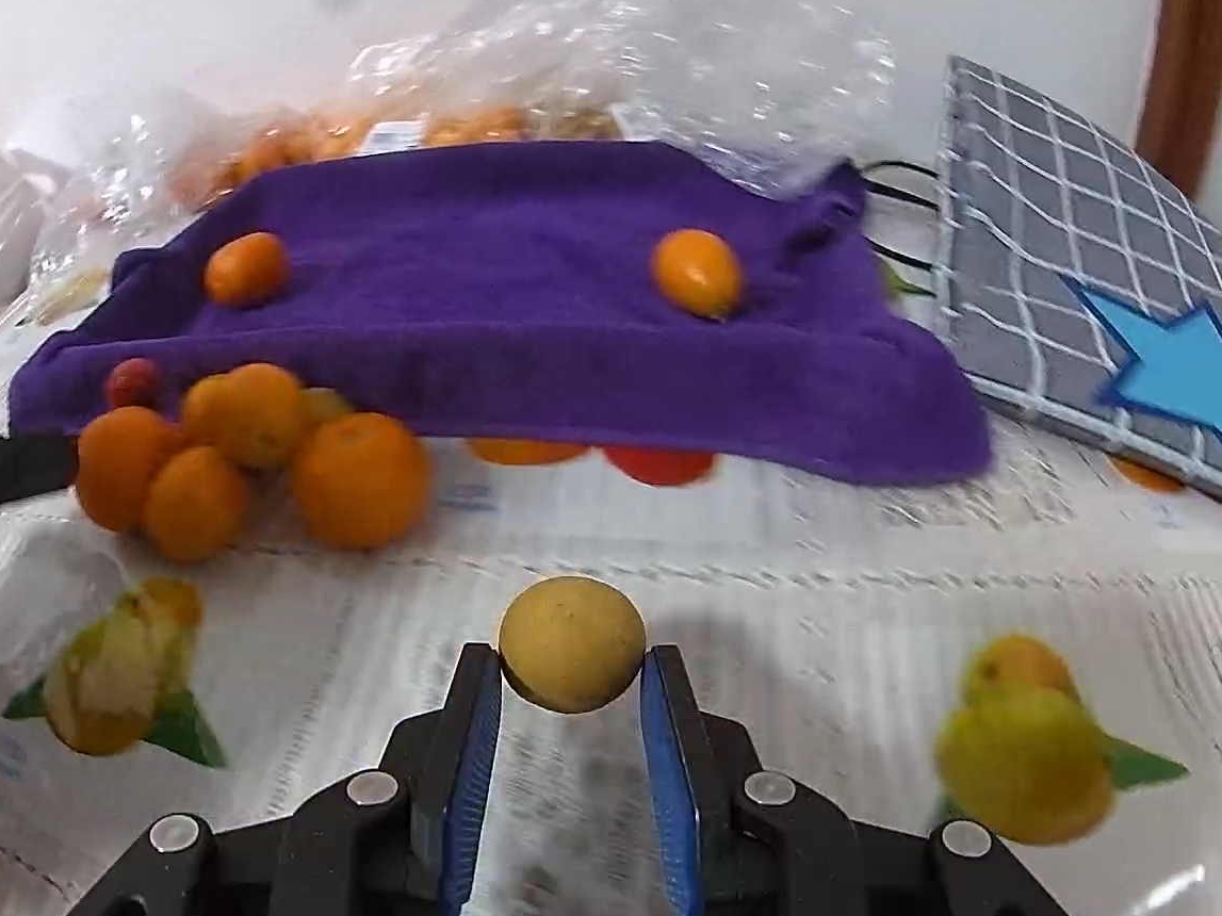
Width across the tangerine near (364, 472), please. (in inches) 1.6 in
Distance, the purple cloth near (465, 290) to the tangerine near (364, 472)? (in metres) 0.135 m
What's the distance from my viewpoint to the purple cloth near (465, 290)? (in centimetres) 27.4 cm
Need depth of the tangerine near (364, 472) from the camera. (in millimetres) 170 mm
